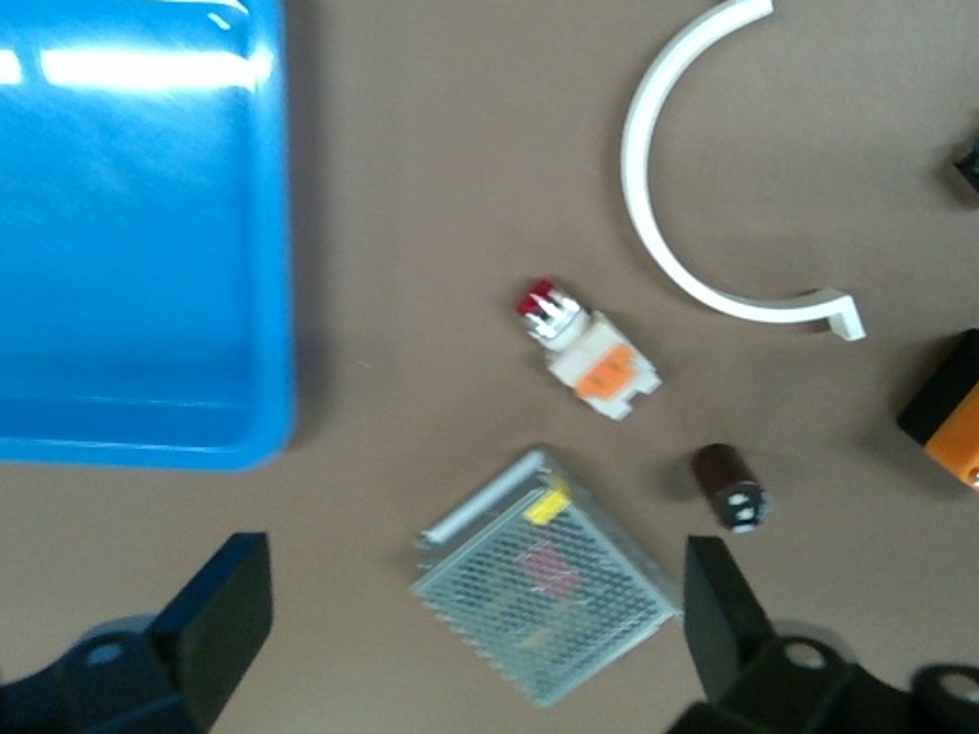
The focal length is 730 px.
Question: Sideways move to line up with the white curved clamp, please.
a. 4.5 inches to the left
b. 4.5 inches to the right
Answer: b

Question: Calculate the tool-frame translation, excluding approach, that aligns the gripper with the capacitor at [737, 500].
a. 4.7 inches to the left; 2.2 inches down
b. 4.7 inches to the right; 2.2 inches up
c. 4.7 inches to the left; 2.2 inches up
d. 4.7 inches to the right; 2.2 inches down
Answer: d

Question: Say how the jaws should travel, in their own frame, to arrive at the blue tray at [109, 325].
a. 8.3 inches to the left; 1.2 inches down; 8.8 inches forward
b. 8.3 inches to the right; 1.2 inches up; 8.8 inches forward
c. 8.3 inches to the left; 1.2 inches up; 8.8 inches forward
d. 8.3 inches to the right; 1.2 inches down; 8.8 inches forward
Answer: c

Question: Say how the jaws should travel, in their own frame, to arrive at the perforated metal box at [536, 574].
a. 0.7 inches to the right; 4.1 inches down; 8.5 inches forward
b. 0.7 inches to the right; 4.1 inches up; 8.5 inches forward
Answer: a

